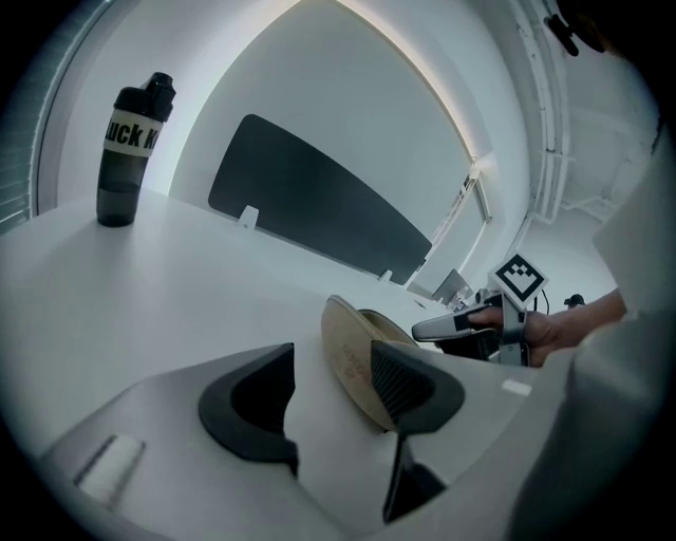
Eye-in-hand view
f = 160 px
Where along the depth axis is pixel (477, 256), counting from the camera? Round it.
138cm, roughly.
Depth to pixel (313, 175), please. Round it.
About 36cm from the camera.
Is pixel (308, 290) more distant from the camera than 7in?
yes
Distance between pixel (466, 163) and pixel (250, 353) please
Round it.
I'd say 136cm.
